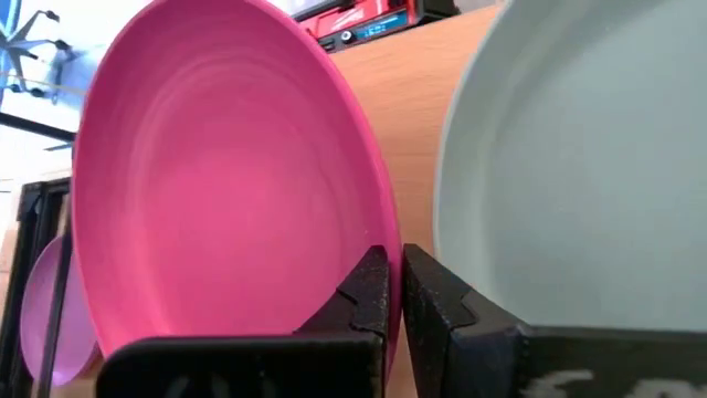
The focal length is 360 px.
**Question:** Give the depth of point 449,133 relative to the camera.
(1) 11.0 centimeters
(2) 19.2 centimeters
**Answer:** 1

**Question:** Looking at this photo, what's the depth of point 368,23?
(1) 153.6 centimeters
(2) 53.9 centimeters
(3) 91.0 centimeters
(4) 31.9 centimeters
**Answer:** 3

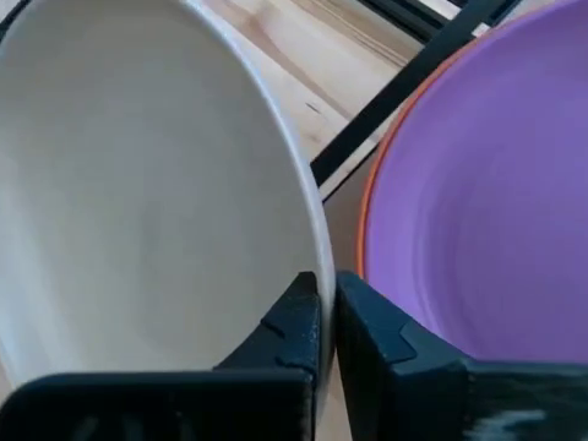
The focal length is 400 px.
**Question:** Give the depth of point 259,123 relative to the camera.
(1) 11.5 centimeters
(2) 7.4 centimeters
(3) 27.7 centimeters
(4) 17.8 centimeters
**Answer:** 1

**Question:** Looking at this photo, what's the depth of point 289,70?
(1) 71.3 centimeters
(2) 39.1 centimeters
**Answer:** 2

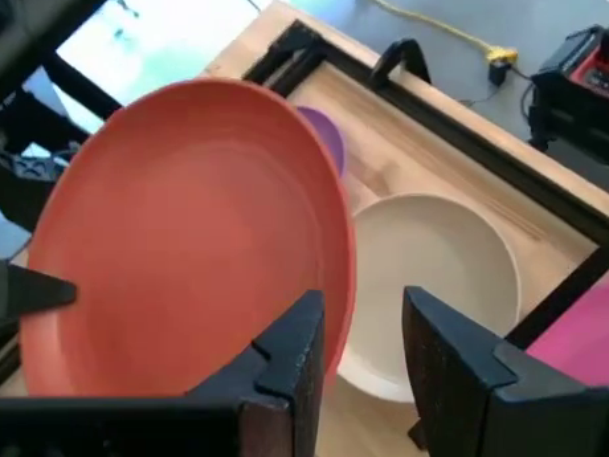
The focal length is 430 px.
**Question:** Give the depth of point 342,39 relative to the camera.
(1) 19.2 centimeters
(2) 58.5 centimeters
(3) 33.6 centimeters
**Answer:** 2

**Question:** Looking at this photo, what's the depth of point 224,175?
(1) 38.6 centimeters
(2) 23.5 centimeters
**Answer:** 2

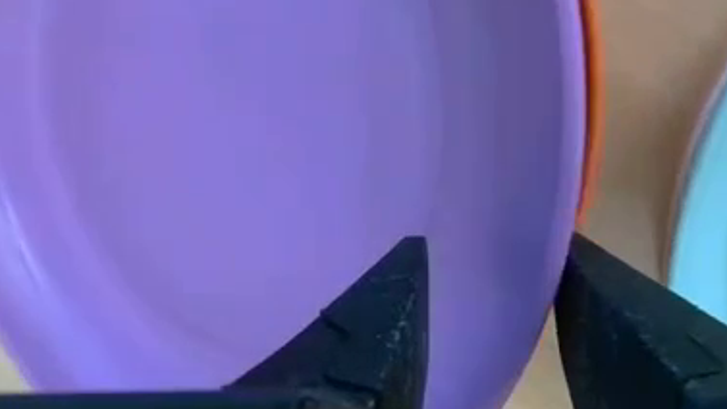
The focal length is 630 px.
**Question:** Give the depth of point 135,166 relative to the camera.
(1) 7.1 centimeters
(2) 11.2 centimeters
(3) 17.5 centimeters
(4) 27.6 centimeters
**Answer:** 3

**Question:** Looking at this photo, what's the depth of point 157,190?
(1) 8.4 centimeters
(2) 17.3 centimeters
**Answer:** 2

